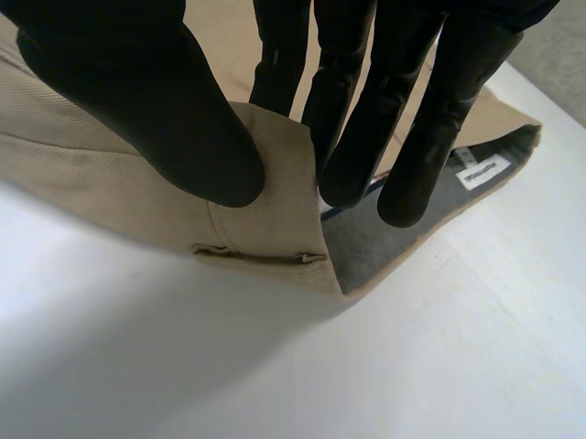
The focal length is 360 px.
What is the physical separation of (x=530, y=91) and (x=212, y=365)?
66.8 cm

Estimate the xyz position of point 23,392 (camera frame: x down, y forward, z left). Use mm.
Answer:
(53, 107, 80)

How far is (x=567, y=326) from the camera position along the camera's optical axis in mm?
242

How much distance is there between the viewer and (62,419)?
0.353ft

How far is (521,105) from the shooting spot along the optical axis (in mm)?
510

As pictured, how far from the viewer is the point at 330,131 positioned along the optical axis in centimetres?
14.5

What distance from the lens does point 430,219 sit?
0.242 meters

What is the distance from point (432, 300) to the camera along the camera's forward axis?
201 millimetres

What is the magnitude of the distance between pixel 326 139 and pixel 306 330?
8.2 cm

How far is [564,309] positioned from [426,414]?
0.537ft

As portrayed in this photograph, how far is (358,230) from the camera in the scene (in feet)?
0.680

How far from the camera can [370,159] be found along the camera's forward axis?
0.127m

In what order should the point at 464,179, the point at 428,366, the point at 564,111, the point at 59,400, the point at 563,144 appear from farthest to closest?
1. the point at 564,111
2. the point at 563,144
3. the point at 464,179
4. the point at 428,366
5. the point at 59,400

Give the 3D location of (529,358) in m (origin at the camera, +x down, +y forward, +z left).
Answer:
(0.082, 0.208, -0.140)

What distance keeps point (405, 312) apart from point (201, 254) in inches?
4.26

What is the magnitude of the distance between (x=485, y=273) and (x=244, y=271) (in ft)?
0.549

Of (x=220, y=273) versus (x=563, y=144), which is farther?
(x=563, y=144)

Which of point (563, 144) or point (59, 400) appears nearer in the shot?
point (59, 400)

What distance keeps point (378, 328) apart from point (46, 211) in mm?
153

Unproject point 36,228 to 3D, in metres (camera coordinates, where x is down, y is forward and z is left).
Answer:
(0.004, 0.135, 0.096)

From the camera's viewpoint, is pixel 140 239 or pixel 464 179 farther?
pixel 464 179

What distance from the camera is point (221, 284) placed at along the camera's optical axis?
0.152 metres

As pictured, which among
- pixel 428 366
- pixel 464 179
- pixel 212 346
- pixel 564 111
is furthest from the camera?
pixel 564 111
